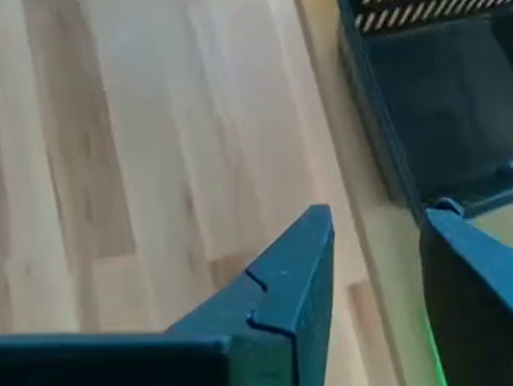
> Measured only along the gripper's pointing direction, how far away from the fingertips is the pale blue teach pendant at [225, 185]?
pale blue teach pendant not visible
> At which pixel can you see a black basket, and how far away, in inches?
[505, 64], 11.9 inches
